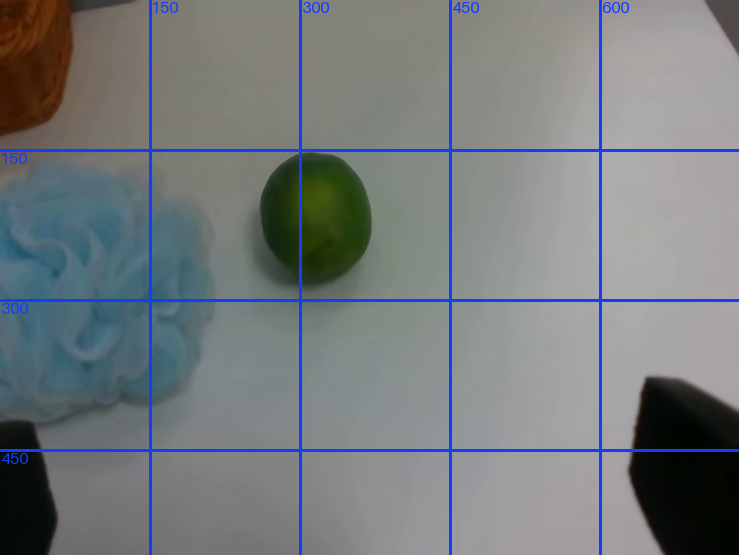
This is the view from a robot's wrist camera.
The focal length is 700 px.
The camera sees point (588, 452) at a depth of 10.8 centimetres.
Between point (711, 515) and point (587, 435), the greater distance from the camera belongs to point (587, 435).
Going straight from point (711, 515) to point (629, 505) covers 1.4 centimetres.
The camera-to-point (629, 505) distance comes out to 9.6 centimetres.
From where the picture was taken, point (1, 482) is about 9.2 centimetres away.
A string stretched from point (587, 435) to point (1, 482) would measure 8.2 centimetres.
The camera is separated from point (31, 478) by 9.6 centimetres.
